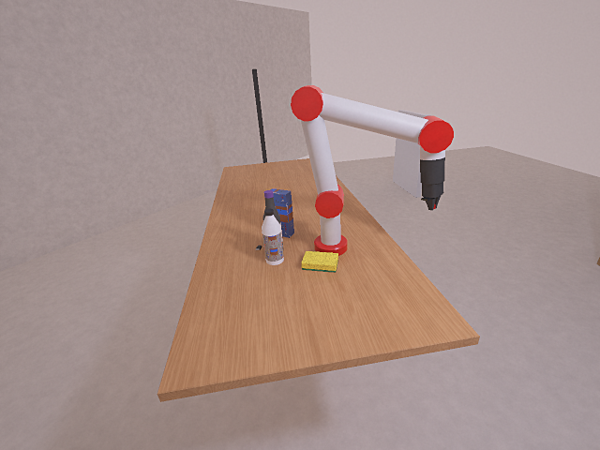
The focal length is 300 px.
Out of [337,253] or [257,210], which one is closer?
[337,253]

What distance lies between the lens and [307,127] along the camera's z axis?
0.869 meters

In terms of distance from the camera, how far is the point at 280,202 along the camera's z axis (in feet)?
3.657

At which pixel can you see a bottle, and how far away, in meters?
[272, 239], 0.964 meters

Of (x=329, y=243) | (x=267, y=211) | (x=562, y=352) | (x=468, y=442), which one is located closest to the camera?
(x=267, y=211)

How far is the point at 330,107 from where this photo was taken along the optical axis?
0.833m

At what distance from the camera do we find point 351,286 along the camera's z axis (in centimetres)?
88.3

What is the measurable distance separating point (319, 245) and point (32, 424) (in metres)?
1.794

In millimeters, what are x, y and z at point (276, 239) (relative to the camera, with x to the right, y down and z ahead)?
(-78, 48, 968)

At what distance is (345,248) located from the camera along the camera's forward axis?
1.039 meters

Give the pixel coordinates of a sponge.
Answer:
(320, 262)

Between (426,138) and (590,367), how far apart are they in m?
1.758

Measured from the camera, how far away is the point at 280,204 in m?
1.118

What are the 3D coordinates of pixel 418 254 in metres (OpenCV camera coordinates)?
(1.070, 0.266, 2.665)

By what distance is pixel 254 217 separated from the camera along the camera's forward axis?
53.96 inches

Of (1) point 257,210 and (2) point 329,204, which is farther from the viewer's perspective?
(1) point 257,210

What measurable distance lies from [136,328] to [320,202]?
1.836 m

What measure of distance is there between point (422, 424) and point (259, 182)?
152.5 cm

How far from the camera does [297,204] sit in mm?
1467
